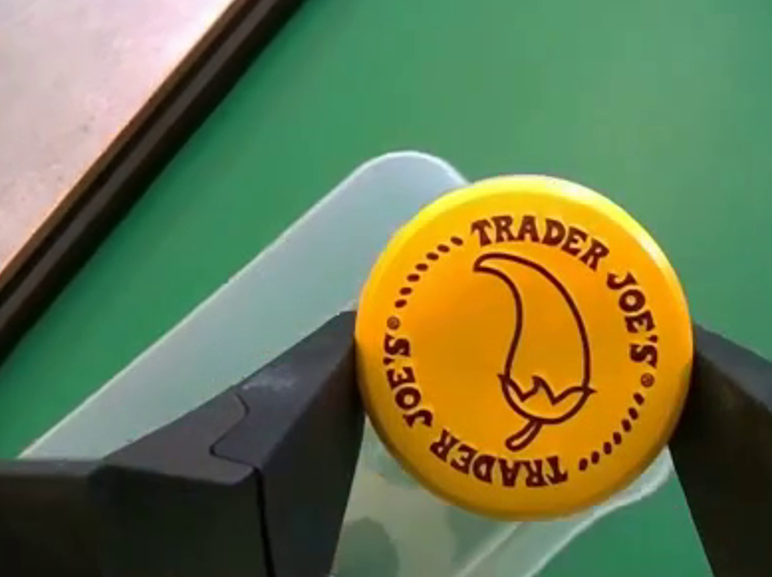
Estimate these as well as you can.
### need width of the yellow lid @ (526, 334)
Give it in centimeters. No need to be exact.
Just about 5 cm.

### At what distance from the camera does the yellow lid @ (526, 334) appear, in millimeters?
I'd estimate 88 mm.

